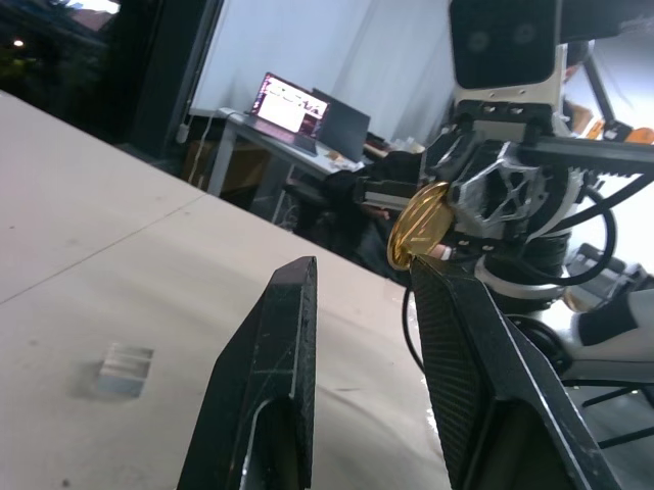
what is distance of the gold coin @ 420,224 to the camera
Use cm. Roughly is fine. 10
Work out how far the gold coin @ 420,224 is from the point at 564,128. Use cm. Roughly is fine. 9
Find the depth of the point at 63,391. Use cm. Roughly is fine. 25
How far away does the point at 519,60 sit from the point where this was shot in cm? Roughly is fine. 15
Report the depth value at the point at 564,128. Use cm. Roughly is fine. 15
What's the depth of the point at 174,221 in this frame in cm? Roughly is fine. 51
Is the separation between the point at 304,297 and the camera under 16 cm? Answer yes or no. Yes.
